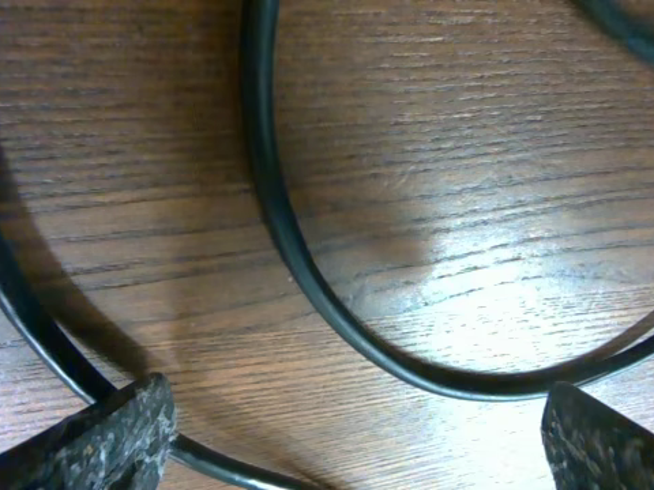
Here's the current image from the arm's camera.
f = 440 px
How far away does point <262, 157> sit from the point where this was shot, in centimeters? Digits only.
8.8
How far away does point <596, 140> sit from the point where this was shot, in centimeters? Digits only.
10.2
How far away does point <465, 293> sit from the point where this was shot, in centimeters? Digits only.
11.4
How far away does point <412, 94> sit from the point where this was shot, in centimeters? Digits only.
8.9
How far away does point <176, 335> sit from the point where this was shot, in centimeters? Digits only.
10.2
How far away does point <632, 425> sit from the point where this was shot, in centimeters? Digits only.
6.9
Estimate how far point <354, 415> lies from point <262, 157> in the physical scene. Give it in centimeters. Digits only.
7.8
